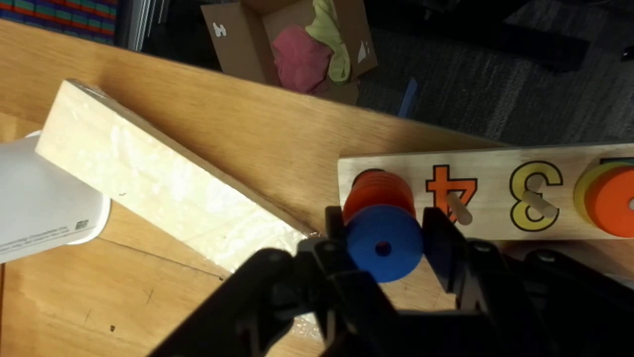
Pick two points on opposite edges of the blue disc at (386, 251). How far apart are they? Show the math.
True size ≈ 3.5 cm
Edge pixels: (377, 205), (392, 280)
Size in the image = √((392 - 377)² + (280 - 205)²) = 76 px
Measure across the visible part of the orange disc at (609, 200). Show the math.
True size ≈ 3.1 cm
Edge pixels: (609, 170), (609, 233)
Size in the image = 233 - 170 = 63 px
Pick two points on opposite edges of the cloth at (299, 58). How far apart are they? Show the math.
True size ≈ 15.7 cm
Edge pixels: (275, 55), (328, 62)
Size in the image = √((328 - 275)² + (62 - 55)²) = 53 px
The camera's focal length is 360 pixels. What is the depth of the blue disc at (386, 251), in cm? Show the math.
Depth = focal length · true size / size in the image = 360 · 3.5 / 76 = 16.6 cm
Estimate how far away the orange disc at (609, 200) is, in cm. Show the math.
Depth = focal length · true size / size in the image = 360 · 3.1 / 63 = 17.7 cm
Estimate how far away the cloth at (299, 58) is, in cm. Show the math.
Depth = focal length · true size / size in the image = 360 · 15.7 / 53 = 106.6 cm
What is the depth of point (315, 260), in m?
0.123
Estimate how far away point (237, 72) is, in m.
0.900
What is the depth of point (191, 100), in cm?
24.3
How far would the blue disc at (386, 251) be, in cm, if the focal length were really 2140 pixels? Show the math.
Depth = focal length · true size / size in the image = 2140 · 3.5 / 76 = 98.6 cm
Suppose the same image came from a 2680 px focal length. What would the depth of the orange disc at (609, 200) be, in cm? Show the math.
Depth = focal length · true size / size in the image = 2680 · 3.1 / 63 = 131.9 cm
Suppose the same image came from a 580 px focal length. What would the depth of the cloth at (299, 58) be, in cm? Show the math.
Depth = focal length · true size / size in the image = 580 · 15.7 / 53 = 171.8 cm
